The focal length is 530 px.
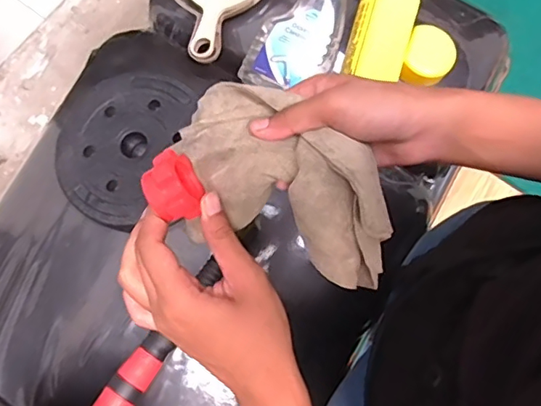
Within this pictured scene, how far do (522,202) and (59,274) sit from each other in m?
0.46

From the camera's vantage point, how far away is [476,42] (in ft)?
2.40

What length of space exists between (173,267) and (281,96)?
0.397 ft

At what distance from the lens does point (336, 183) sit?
305 millimetres

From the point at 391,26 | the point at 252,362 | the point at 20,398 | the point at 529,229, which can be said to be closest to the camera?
the point at 252,362

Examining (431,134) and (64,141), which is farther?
(64,141)

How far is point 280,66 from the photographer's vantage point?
59.8 cm

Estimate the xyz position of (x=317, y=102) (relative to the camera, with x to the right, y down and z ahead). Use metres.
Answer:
(0.027, -0.058, 0.302)

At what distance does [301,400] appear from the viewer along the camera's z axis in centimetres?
29.9

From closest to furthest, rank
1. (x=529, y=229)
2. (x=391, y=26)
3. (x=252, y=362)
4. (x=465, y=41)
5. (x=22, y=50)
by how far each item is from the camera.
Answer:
(x=252, y=362), (x=529, y=229), (x=391, y=26), (x=465, y=41), (x=22, y=50)

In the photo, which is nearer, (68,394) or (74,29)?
(68,394)

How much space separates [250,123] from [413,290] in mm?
187

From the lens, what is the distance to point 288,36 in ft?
1.95

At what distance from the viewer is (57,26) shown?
1.29 meters

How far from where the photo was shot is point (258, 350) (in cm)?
29.8

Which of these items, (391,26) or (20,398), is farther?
(391,26)

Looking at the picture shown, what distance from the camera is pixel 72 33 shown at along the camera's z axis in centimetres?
128.6

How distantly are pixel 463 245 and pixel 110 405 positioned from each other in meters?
0.34

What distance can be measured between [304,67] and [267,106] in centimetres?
29.3

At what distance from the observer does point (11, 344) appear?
0.56 metres

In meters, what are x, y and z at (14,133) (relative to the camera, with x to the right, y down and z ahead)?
(-0.602, -0.164, 1.237)

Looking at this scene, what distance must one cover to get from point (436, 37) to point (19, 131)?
1010mm

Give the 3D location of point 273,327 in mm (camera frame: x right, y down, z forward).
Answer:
(2, 70, 301)
